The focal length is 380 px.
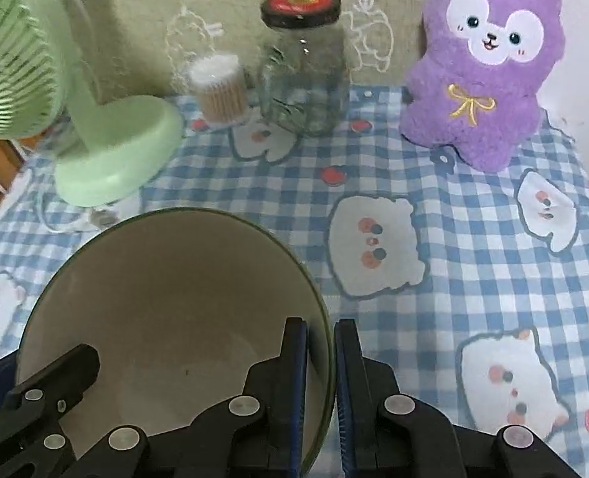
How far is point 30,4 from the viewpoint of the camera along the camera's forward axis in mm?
164

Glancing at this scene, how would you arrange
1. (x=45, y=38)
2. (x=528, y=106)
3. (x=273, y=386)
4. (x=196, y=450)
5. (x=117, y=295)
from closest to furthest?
1. (x=196, y=450)
2. (x=273, y=386)
3. (x=117, y=295)
4. (x=45, y=38)
5. (x=528, y=106)

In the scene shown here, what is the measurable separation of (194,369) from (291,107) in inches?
10.61

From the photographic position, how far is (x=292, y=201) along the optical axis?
34.3 cm

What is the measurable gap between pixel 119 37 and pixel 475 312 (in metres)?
0.481

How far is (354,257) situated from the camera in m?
0.305

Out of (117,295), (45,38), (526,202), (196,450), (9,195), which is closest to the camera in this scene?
(196,450)

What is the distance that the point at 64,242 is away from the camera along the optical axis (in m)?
0.344

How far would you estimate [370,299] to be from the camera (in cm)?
28.3

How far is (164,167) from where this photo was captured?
385 mm

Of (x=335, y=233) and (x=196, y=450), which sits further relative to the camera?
(x=335, y=233)

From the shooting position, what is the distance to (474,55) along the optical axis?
274mm

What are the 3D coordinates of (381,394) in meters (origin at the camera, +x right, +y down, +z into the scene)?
(0.020, 0.037, 0.084)

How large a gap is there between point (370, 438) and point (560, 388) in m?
0.247

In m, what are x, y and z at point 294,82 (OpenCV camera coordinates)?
(-0.001, -0.140, 0.324)

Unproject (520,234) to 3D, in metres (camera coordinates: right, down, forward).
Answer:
(0.199, -0.004, 0.297)

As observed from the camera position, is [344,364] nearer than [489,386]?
Yes

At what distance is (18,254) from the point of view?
342mm

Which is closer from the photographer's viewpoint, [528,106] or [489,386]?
[489,386]

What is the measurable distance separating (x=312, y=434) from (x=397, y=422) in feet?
0.112

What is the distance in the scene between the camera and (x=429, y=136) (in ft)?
1.137

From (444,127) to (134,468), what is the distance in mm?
348

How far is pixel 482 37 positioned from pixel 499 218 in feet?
0.533
